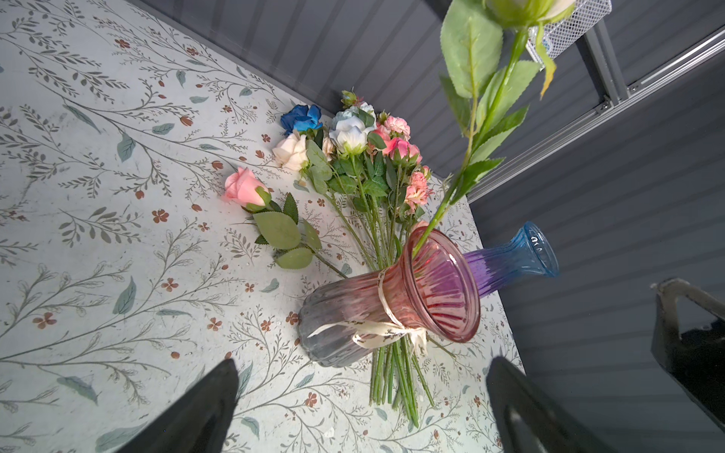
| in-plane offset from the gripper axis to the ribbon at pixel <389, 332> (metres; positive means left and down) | (-0.03, 0.10) |
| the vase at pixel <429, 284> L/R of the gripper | right |
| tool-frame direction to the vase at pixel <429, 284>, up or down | down |
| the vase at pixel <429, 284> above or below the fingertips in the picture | above |
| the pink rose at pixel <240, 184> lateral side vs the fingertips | left |
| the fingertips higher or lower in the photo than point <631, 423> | higher |
